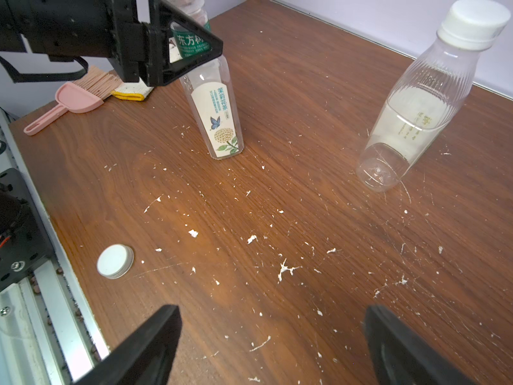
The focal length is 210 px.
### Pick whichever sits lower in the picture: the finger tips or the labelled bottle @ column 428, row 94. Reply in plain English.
In the picture, the finger tips appear lower than the labelled bottle @ column 428, row 94.

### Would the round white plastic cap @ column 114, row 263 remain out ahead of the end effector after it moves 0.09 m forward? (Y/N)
Y

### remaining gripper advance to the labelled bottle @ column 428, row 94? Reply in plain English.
Along the tool axis, the labelled bottle @ column 428, row 94 sits beyond the tool tip by 15.7 cm.

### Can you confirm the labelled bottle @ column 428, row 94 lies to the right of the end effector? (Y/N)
Y

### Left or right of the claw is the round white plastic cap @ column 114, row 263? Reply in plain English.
Aligning the TCP with the round white plastic cap @ column 114, row 263 requires a shift to the left.

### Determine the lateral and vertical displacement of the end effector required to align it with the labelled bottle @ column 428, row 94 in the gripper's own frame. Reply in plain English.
To line the gripper up with the labelled bottle @ column 428, row 94 in its own frame, it should move 15.2 cm right and 7.6 cm up.

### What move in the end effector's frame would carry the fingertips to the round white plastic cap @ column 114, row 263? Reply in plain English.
The hand-frame displacement from the fingertips to the round white plastic cap @ column 114, row 263 is 19.8 cm left, 11.6 cm down and 15.1 cm forward.

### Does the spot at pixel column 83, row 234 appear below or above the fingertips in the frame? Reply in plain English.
The spot at pixel column 83, row 234 appears above the fingertips in the frame.

